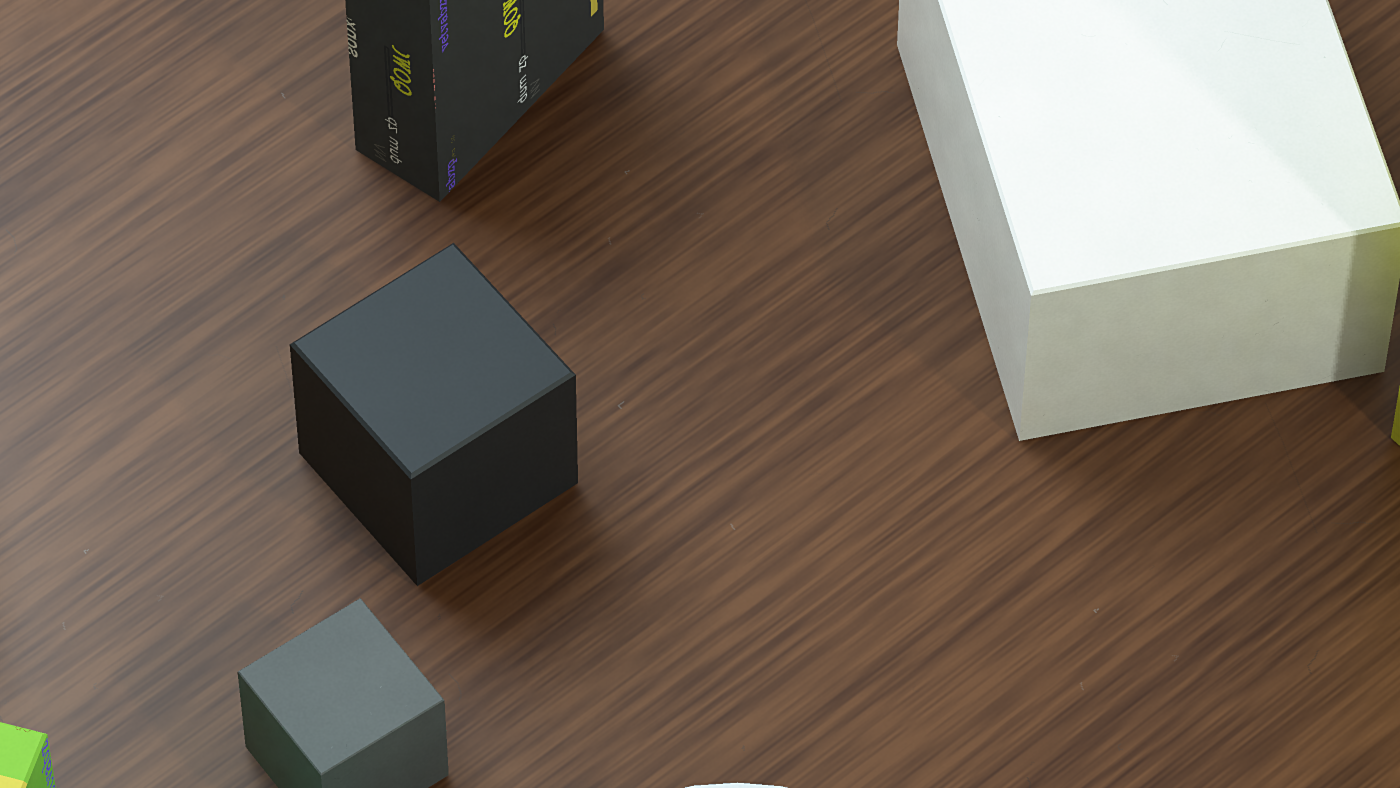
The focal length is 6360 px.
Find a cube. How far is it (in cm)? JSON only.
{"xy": [344, 709], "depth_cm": 143.5}
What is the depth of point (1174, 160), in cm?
148.7
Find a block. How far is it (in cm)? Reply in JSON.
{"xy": [435, 413], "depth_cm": 146.4}
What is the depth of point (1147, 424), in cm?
152.0
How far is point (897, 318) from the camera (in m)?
1.537
